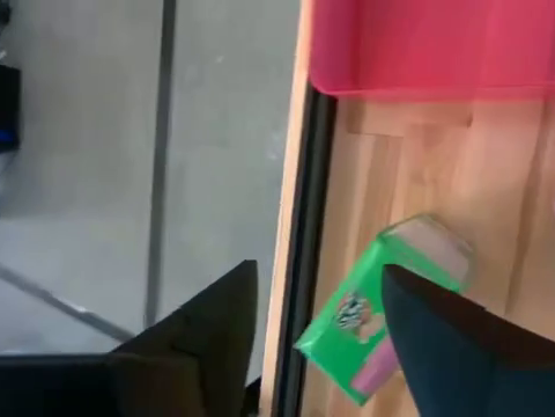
What is the two-direction offset between the gripper axis and the pink tray seen at column 417, row 50? A rough figure will do.
Answer:
right 8 centimeters, up 7 centimeters
Along the direction of approach, how far does the pink tray seen at column 417, row 50 lie ahead of the tips? A rough figure will do.
Answer:
~18 centimeters
